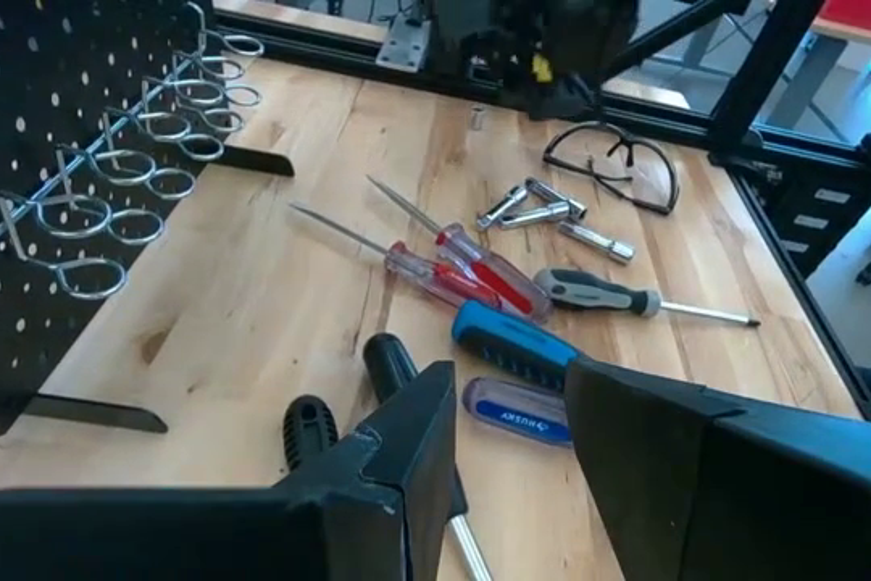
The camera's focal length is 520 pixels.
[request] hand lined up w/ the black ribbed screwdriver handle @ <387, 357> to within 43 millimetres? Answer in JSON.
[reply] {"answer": false}
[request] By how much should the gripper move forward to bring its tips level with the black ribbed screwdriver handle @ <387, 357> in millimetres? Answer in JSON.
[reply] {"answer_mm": 190}
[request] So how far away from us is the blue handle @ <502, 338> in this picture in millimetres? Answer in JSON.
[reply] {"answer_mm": 344}
